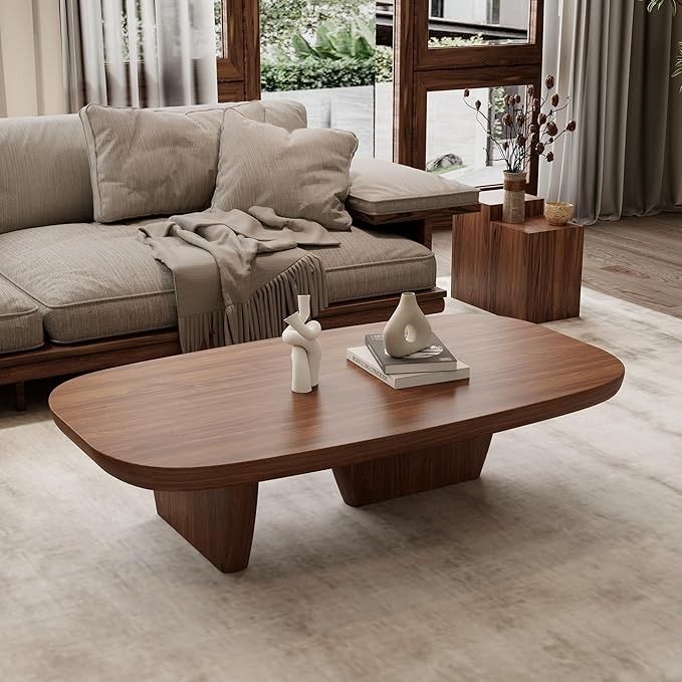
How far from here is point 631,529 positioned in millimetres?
2840

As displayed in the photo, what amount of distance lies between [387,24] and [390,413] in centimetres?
379

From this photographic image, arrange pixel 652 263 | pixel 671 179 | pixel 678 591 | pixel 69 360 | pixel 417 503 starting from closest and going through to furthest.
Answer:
pixel 678 591 < pixel 417 503 < pixel 69 360 < pixel 652 263 < pixel 671 179

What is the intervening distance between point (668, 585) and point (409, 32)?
4016mm

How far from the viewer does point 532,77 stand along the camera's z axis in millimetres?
6391

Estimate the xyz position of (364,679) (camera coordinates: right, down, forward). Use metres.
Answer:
(0.05, 0.66, 2.21)

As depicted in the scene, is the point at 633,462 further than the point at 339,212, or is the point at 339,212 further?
the point at 339,212

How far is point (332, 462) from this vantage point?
246 centimetres

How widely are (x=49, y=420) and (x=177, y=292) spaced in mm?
585

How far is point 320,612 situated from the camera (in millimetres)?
2463

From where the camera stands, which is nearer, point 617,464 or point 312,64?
point 617,464

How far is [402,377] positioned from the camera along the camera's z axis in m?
2.81

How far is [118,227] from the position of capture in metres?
4.20

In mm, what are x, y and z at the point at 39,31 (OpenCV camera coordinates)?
(-1332, -1368, 5004)

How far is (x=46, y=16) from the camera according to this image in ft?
16.4

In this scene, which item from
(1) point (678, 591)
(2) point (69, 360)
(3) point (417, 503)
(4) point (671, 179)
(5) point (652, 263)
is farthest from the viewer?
(4) point (671, 179)

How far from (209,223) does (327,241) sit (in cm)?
43

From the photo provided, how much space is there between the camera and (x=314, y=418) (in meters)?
2.61

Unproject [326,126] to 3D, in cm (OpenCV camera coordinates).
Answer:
(-7, -115, 604)

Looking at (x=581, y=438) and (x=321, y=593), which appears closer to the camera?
(x=321, y=593)

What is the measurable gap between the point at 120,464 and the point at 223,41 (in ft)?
12.0

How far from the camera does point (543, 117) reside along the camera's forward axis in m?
4.67

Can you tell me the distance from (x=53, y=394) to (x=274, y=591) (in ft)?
2.41
